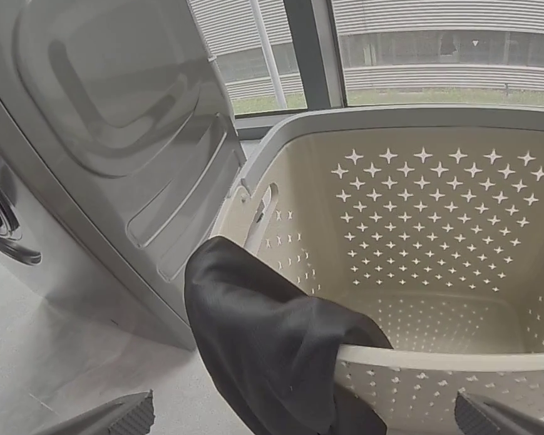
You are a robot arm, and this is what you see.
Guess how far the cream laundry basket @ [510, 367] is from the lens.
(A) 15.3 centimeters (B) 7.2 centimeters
A
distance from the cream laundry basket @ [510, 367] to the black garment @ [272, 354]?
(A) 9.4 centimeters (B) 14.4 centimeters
B
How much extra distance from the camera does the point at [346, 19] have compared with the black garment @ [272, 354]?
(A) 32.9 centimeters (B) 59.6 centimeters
B
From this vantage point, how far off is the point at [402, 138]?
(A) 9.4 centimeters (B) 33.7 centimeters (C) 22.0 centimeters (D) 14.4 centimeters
B
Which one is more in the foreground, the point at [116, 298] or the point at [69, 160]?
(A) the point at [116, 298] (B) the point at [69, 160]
B
